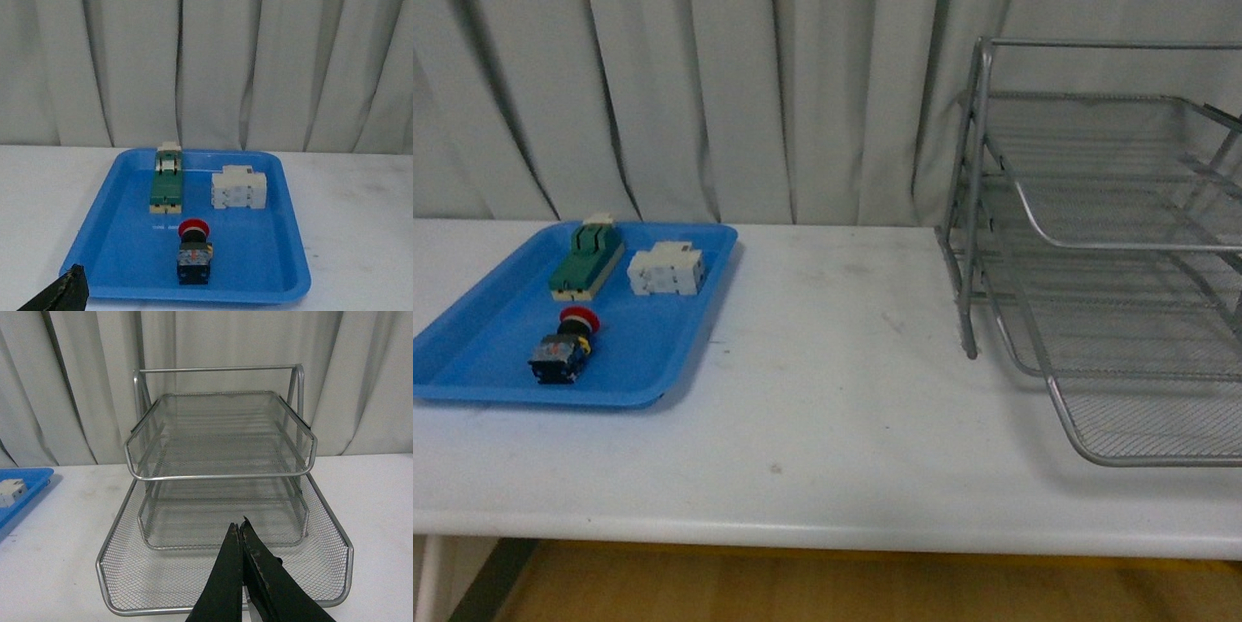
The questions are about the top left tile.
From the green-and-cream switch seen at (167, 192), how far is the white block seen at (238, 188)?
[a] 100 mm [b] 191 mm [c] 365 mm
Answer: [a] 100 mm
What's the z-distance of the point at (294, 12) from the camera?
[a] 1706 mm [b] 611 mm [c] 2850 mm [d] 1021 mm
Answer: [b] 611 mm
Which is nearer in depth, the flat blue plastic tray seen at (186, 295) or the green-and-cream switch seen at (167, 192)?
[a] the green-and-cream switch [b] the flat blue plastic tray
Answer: [b] the flat blue plastic tray
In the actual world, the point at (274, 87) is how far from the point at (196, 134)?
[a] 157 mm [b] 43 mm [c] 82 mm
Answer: [a] 157 mm
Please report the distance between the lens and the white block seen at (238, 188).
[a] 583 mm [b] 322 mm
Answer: [a] 583 mm
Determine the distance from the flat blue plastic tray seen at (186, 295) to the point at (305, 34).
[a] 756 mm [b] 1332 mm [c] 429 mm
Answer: [c] 429 mm
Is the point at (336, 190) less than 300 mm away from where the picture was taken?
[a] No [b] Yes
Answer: [a] No
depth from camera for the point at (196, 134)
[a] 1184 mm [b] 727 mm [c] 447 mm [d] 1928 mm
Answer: [b] 727 mm
